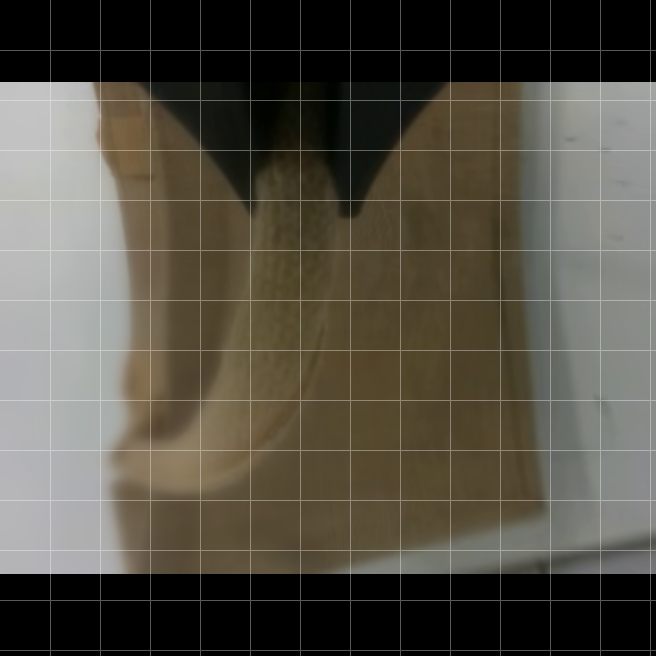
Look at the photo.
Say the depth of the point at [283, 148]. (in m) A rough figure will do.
It's 0.09 m away.
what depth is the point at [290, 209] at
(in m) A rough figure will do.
I'd say 0.09 m.
